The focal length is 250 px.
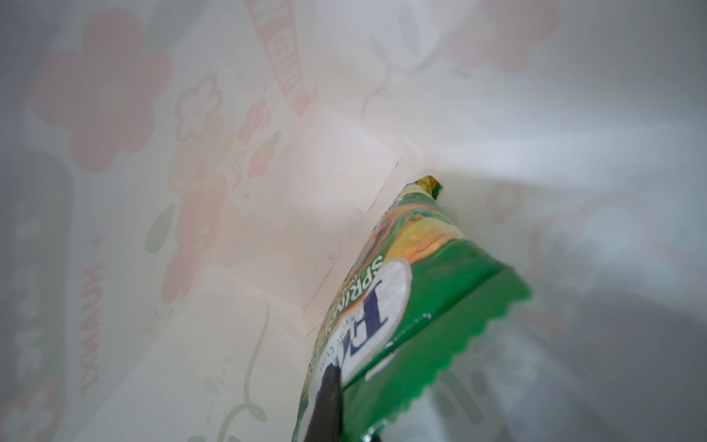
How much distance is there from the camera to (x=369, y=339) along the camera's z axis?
77 millimetres

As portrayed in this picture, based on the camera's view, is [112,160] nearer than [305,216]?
Yes

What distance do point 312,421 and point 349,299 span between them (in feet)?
0.15

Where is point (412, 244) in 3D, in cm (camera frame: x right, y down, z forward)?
(2.6, 0.2, 9.0)

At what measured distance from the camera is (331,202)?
0.27 m

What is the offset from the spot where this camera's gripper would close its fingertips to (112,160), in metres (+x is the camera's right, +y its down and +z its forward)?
(-0.080, -0.077, -0.006)

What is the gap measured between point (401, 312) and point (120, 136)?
0.11 metres

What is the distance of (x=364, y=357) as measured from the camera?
7.5 centimetres

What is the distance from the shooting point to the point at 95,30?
6.7cm

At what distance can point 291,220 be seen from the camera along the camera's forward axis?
0.904 feet

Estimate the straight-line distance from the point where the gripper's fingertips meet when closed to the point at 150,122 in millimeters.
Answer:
116

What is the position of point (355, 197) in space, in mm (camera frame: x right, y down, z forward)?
(16, -41, 267)

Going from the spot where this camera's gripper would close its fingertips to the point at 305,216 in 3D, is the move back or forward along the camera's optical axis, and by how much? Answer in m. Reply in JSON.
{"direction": "forward", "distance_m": 0.183}

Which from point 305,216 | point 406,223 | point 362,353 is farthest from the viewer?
point 305,216

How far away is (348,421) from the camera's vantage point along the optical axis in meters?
0.07

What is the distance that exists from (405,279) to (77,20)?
10.9 centimetres

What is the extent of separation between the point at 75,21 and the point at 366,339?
0.11 metres

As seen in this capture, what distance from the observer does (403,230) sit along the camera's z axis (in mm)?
100

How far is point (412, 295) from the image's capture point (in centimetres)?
7.4

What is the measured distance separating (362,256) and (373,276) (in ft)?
0.07

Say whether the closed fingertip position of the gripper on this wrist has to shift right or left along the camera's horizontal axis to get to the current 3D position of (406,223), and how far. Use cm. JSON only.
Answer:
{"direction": "right", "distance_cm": 2.8}

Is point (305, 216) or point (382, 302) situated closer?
point (382, 302)

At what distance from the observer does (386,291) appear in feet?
0.28

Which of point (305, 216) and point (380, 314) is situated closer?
point (380, 314)

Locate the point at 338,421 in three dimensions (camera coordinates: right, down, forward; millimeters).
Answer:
(0, 47, 68)

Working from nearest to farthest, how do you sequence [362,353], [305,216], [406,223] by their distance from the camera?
[362,353]
[406,223]
[305,216]

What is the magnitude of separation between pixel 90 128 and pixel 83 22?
0.03m
